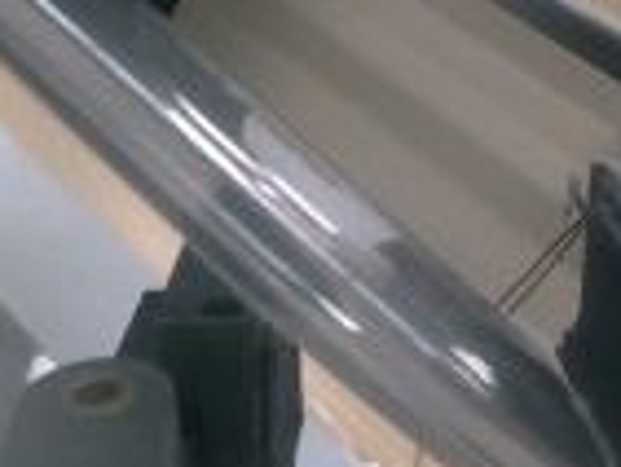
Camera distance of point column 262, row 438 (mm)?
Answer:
78 millimetres.
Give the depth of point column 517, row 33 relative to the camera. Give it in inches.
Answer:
54.9 inches.
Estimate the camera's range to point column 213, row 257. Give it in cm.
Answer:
8.1 centimetres.
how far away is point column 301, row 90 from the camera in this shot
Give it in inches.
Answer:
64.0 inches.
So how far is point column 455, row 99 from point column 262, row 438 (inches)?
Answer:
56.3 inches.
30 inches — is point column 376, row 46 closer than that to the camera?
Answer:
No.
